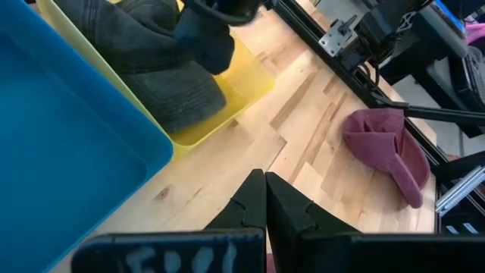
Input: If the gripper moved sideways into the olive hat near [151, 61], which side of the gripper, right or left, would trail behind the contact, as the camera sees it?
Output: right
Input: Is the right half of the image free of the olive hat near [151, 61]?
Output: yes
